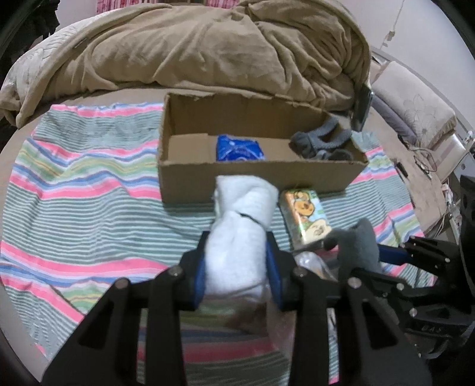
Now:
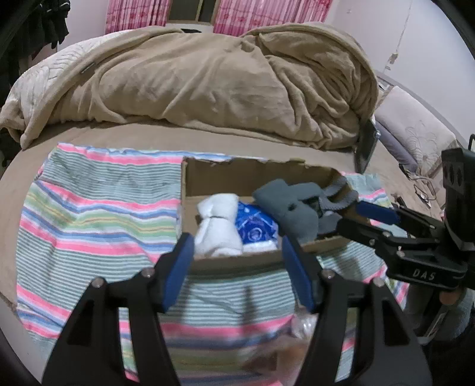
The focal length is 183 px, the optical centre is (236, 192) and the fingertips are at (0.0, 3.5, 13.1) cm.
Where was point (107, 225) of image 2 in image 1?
[90, 167]
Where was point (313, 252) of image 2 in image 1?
[307, 185]
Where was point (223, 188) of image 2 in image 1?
[207, 128]
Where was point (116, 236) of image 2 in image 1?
[98, 176]
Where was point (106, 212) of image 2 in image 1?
[91, 158]
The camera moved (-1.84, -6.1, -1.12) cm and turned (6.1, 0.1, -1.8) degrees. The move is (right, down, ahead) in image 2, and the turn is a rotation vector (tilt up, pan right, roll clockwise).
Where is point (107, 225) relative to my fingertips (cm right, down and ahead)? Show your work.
Match in image 1: (90, 167)
Lens distortion: too large to triangulate
Estimated depth ≈ 19.2 cm
Right of the camera ≈ -16.9 cm
Down from the camera ≈ 4.4 cm
From the fingertips = (right, down, depth) − fingertips = (-16.9, 4.4, 19.2) − (0.0, 3.5, 13.1) = (-16.9, 0.9, 6.1) cm
Between the fingers? no
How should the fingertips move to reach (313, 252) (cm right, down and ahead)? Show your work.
Match in image 1: (307, 185)
Lens distortion: too large to triangulate
Estimated depth ≈ 21.5 cm
Right of the camera ≈ 10.2 cm
Down from the camera ≈ 7.9 cm
From the fingertips = (right, down, depth) − fingertips = (10.2, 7.9, 21.5) − (0.0, 3.5, 13.1) = (10.2, 4.4, 8.4) cm
Between the fingers? no
